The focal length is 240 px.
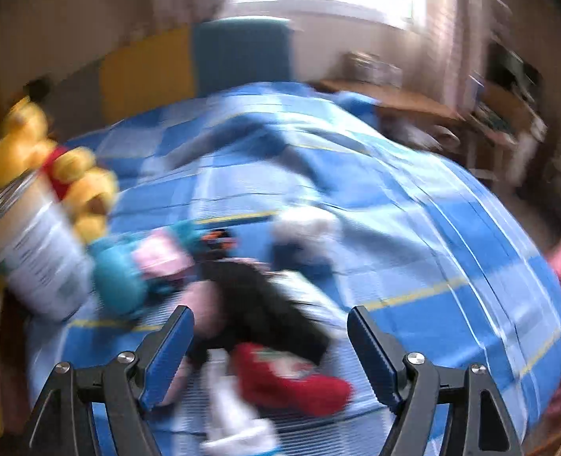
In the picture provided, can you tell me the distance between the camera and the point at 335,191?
36.9cm

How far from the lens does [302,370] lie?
154 mm

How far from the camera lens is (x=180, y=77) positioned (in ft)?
2.30

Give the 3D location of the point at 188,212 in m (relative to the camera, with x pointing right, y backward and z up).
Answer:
(-0.137, -0.344, 0.024)

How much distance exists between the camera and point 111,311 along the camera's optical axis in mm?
197

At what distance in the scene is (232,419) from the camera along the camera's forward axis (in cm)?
12.5

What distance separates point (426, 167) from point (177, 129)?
64.3 cm

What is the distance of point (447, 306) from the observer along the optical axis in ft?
0.72

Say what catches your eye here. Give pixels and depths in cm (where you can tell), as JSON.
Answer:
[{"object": "checked table", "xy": [414, 242], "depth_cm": 28.6}, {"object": "tin", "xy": [35, 250]}]

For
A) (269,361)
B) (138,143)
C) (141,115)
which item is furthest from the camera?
(141,115)

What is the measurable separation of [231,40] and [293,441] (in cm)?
102.1

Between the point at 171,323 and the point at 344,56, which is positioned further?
the point at 344,56

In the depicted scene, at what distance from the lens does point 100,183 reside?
0.29 m

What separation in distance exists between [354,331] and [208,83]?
2.976 ft

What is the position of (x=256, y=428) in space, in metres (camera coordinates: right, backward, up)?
(-0.014, -0.121, -0.134)

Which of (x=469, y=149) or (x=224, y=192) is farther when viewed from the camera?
(x=469, y=149)

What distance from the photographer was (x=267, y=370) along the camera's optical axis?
0.14 metres

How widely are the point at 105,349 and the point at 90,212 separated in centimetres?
19.0
